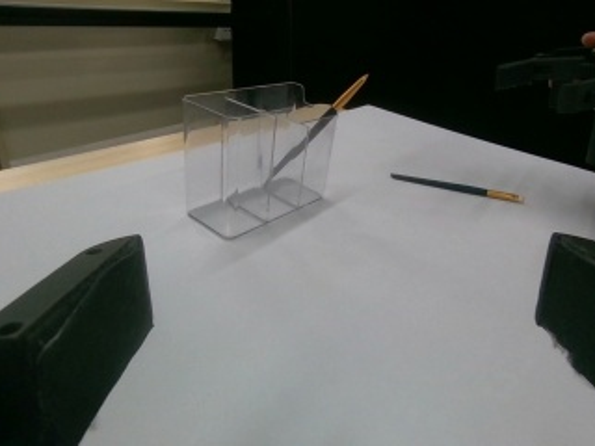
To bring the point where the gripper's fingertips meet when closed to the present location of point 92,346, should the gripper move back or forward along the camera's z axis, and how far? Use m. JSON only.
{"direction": "back", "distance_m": 0.045}

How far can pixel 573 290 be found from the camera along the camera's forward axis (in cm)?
8.3

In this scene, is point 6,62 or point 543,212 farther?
point 6,62

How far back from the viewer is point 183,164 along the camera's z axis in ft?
1.44

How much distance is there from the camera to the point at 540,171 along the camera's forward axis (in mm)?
535

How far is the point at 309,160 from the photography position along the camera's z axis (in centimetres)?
35.9

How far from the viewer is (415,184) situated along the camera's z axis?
460 mm

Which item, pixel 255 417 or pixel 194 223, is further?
pixel 194 223

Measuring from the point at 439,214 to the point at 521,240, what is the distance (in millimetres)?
77

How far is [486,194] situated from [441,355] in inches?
10.50

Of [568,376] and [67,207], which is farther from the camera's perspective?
[67,207]

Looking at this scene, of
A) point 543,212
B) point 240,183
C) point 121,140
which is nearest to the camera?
point 240,183

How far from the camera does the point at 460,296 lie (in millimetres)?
293

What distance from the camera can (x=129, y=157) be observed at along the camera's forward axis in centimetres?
48.2

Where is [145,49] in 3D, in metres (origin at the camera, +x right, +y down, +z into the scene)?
(-0.570, -0.655, 1.519)

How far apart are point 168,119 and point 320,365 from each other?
5.501 feet

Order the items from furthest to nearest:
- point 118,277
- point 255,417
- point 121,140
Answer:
point 121,140, point 255,417, point 118,277

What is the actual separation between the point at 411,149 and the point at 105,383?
1.778ft

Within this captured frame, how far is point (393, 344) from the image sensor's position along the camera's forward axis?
24.6cm

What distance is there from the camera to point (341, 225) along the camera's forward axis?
1.195ft

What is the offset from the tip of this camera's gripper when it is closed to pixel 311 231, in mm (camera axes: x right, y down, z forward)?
(1, 0, 238)

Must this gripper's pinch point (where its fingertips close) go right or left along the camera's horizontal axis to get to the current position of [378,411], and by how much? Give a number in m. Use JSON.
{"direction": "right", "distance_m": 0.030}

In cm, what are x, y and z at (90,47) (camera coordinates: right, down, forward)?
(-70.5, -59.8, 137.4)

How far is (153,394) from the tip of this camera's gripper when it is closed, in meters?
0.14

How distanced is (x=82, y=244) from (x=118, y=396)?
0.14 m

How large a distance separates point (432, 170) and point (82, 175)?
0.39 metres

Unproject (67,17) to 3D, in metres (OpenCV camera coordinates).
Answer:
(-0.613, -0.550, 1.079)
